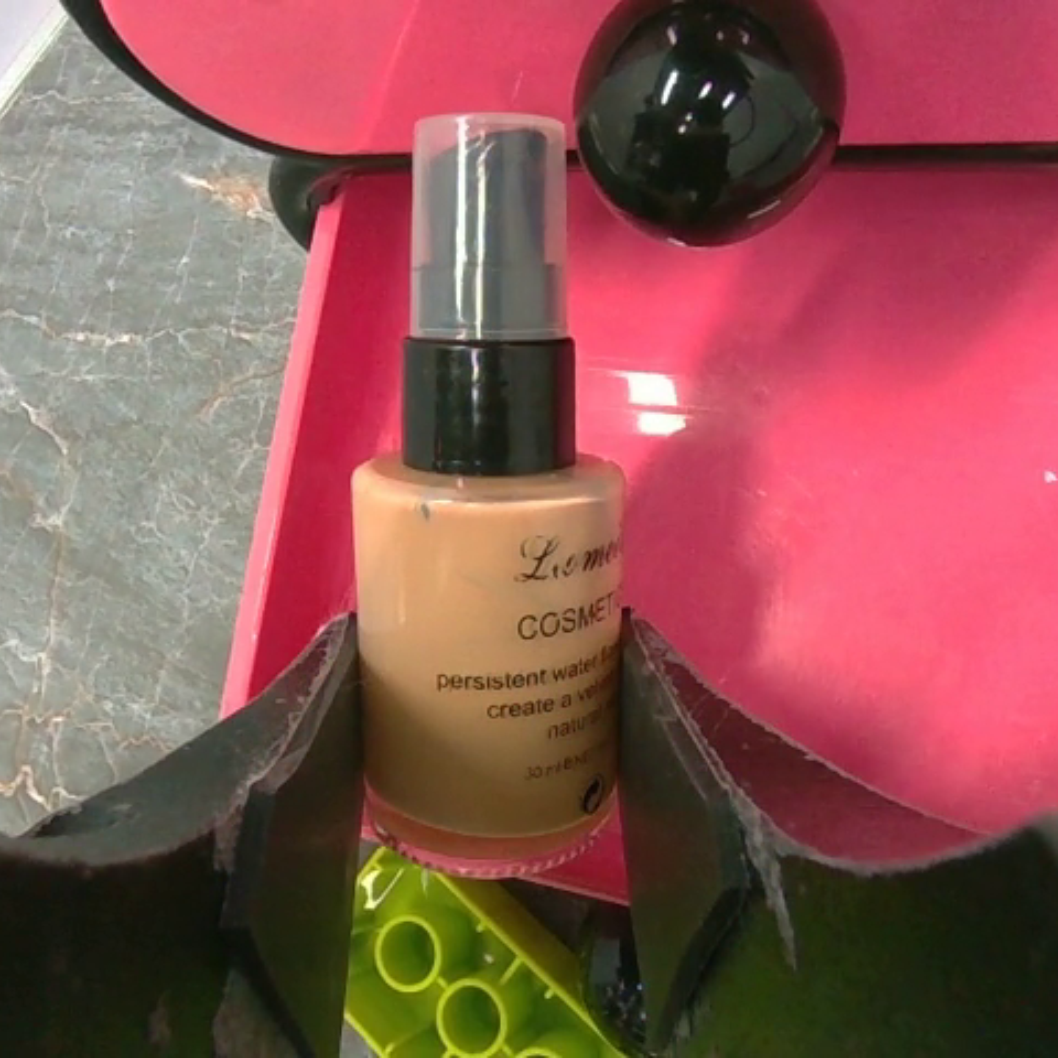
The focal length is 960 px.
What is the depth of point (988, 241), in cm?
17.3
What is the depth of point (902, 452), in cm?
17.1
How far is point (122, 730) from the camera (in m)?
0.23
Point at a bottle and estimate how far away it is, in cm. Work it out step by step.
Location: (486, 508)
Endpoints: (488, 115), (488, 876)
Apparent size = 876 - 115 = 761 px
Actual size ≈ 9.4 cm
Distance = focal length · actual size / apparent size = 960 · 9.4 / 761 = 11.9 cm
